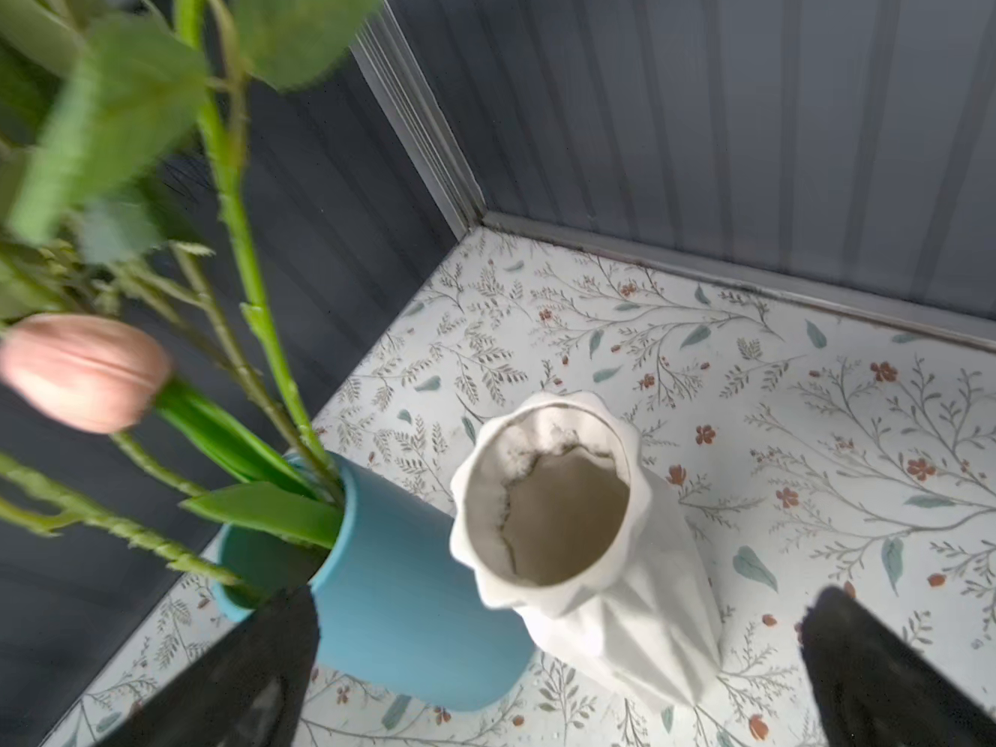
From the camera's view, to reach the serrated leaf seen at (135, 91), which way must the blue vase travel horizontally?
Left.
If the gripper picked up the pink-budded flower, would it bring it closer to the camera or farther from the camera to place it at the serrated leaf?
Closer.
Right or left — which way should the gripper go to back away from the pink-budded flower?
Right.
Camera-relative depth: does the blue vase move closer or farther to get to the serrated leaf?
Closer.
Which way in the image should the gripper move, vertically, to close in on the blue vase? Reply with up or down.
Down.
is the serrated leaf down or up from the blue vase in the photo? one word answer
Up.
